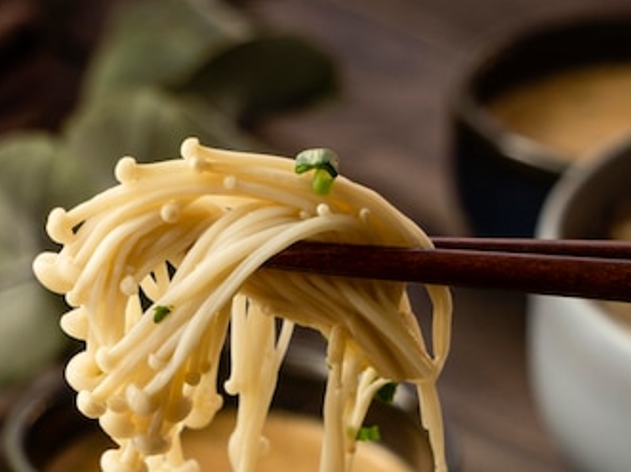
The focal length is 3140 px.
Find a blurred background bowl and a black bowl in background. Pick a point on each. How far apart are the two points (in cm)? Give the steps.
Blurred background bowl: pixel (283, 469), depth ≈ 75.4 cm
Black bowl in background: pixel (298, 396), depth ≈ 76.9 cm
Difference across the image ≈ 1.9 cm
Depth difference = 76.9 − 75.4 = 1.5 cm
Distance = √(difference across the image² + depth difference²) = √(1.9² + 1.5²) = 2.4 cm
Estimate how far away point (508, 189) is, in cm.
84.2
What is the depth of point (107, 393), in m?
0.561
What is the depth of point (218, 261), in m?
0.553
